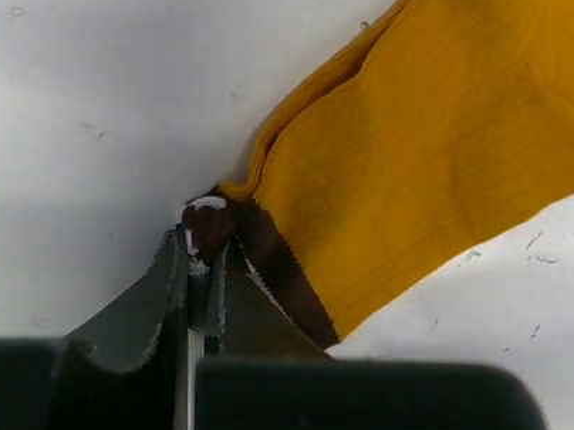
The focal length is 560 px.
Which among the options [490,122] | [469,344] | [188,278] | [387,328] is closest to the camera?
[188,278]

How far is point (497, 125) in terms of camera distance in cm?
17.9

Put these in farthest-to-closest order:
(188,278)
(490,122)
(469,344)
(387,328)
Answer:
(469,344) > (387,328) > (490,122) > (188,278)

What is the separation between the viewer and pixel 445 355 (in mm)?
235

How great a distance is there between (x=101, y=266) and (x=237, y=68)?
64 mm

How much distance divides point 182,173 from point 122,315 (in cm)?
6.3

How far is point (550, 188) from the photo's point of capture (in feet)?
0.62

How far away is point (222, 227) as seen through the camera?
0.460 feet

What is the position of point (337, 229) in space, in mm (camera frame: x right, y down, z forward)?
(15, 4, 168)

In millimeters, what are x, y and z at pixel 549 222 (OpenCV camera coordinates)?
(101, 2, 227)

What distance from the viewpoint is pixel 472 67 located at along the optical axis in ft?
0.55

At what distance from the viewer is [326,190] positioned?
0.16 meters

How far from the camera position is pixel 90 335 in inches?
3.12

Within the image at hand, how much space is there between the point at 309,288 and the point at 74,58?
97 millimetres

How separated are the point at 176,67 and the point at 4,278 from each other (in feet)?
0.23

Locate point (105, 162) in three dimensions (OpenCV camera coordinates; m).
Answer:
(-0.045, -0.013, 0.134)

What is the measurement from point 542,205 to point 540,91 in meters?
0.04

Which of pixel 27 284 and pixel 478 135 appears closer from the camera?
pixel 27 284

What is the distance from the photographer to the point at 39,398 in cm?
3.3

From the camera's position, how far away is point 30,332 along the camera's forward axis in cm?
14.5

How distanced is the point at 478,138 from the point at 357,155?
0.146 feet

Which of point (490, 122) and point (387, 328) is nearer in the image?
point (490, 122)

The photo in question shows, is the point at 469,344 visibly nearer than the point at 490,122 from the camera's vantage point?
No
